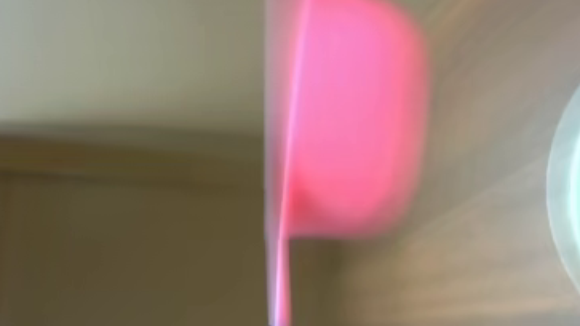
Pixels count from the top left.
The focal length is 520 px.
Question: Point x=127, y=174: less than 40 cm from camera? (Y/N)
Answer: N

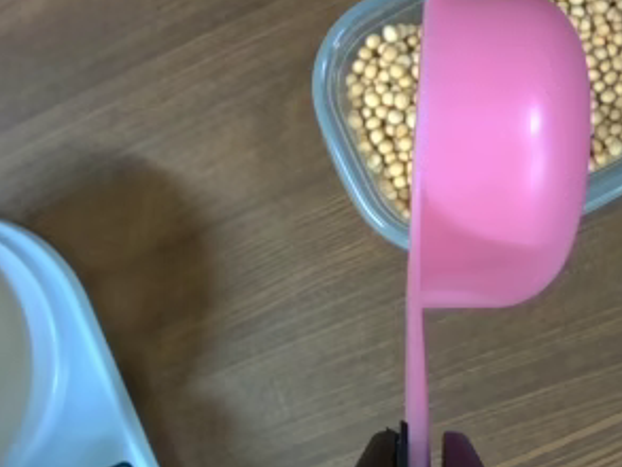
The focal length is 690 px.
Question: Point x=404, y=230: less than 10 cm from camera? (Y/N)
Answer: N

